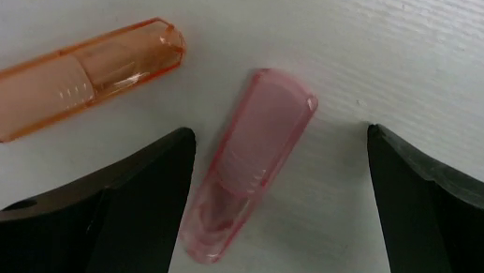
- the pink cap span (centimetres): 9
- the orange tube range from camera (centimetres): 14
